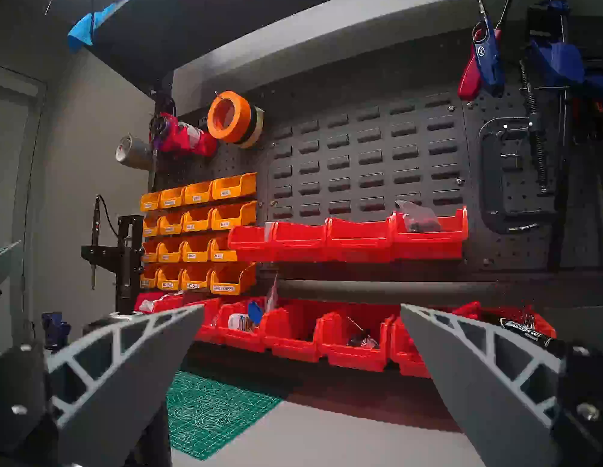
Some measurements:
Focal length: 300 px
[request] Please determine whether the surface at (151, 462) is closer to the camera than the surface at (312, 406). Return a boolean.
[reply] true
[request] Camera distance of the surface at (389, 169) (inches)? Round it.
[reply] Roughly 24 inches from the viewpoint.
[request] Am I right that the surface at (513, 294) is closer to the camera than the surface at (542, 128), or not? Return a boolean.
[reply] false
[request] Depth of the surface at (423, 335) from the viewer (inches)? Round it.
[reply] Somewhere near 4 inches.
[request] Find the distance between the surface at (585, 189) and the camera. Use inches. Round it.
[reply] Depth: 17 inches.
